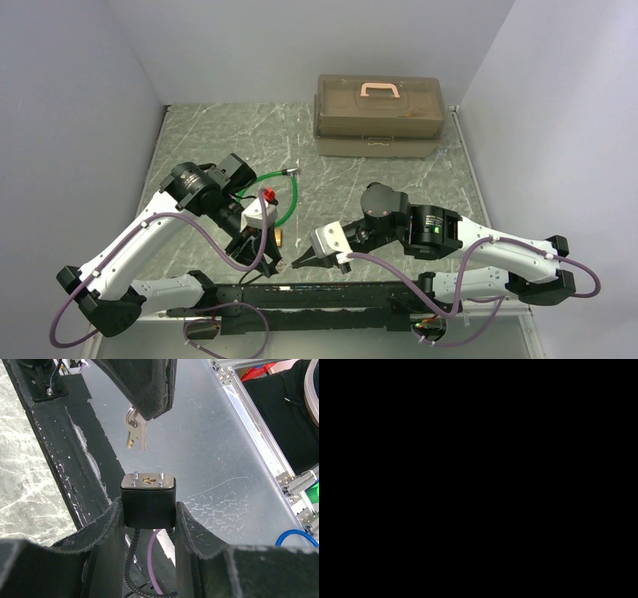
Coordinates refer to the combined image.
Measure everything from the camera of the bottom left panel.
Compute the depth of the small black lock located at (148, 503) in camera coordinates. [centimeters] Its depth is about 13 centimeters.
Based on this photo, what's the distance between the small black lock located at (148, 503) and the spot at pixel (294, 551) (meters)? ~0.10 meters
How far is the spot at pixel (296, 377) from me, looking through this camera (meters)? Estimated at 0.84 meters.
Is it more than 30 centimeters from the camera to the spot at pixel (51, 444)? yep
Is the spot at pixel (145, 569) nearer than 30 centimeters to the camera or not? nope
